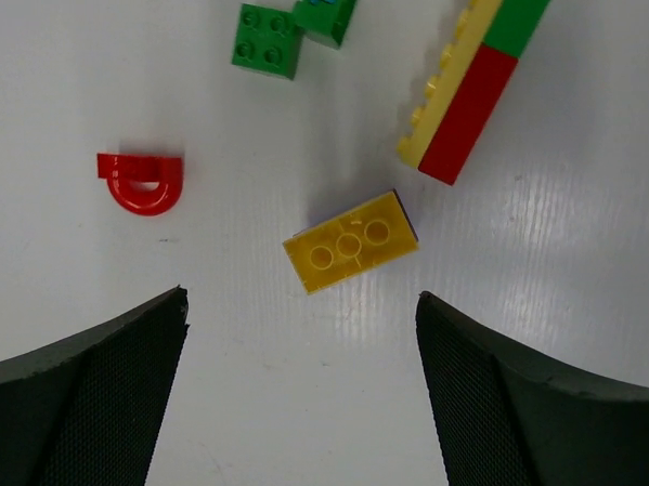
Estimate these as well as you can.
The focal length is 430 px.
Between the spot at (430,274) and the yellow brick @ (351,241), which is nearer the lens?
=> Looks like the yellow brick @ (351,241).
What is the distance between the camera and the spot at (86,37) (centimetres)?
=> 26.5 centimetres, roughly.
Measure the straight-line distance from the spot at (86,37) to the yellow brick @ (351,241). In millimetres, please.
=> It comes to 216 millimetres.
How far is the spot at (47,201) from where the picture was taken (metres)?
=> It's roughly 0.296 metres from the lens.
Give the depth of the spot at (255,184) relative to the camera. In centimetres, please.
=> The depth is 26.2 centimetres.
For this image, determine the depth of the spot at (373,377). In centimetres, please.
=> Its depth is about 27.2 centimetres.
